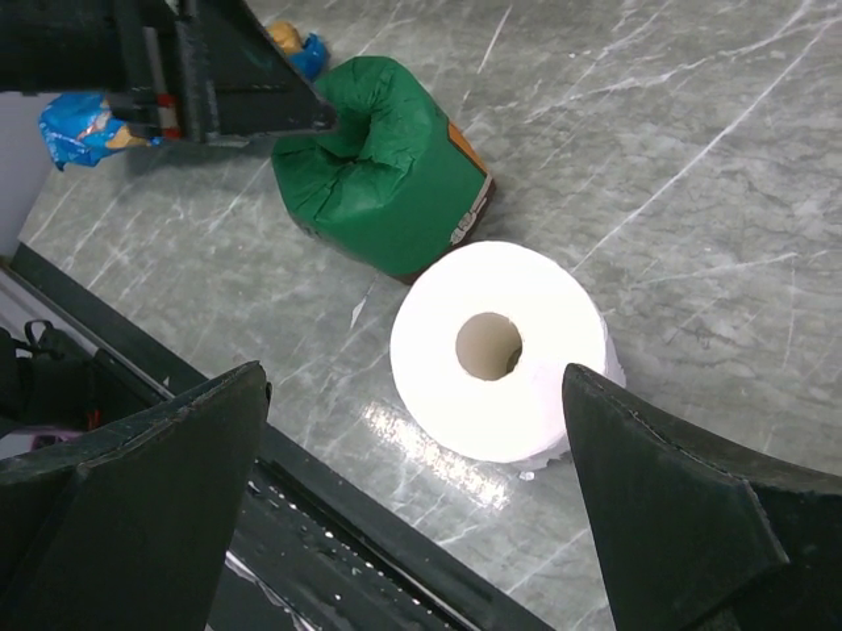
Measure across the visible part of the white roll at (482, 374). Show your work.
Physical span ≈ 10.4 cm
Edge pixels: (430, 434), (570, 275)
Span in the image = √((570 - 430)² + (434 - 275)²) = 212 px
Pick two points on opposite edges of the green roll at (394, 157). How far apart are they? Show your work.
Physical span ≈ 10.9 cm
Edge pixels: (305, 230), (447, 116)
Span in the image = √((447 - 305)² + (230 - 116)²) = 182 px
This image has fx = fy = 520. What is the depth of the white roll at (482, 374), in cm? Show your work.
Depth = focal length · physical span / span in the image = 520 · 10.4 / 212 = 25.5 cm
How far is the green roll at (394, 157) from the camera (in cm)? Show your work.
Depth = focal length · physical span / span in the image = 520 · 10.9 / 182 = 31.1 cm
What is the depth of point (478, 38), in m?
0.423
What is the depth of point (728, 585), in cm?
6.7
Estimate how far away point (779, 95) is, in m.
0.323
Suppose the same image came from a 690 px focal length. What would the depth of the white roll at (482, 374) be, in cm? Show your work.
Depth = focal length · physical span / span in the image = 690 · 10.4 / 212 = 33.8 cm
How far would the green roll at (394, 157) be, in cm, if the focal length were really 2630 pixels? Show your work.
Depth = focal length · physical span / span in the image = 2630 · 10.9 / 182 = 157.5 cm
